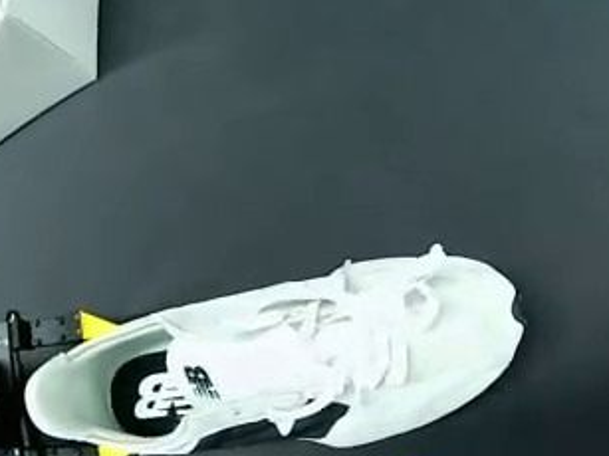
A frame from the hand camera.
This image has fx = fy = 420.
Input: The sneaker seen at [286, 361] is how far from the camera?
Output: 19.4 cm
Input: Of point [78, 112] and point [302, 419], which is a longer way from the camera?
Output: point [78, 112]
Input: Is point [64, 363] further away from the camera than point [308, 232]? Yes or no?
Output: no
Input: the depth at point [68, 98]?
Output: 38.8 cm
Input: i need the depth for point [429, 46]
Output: 31.4 cm
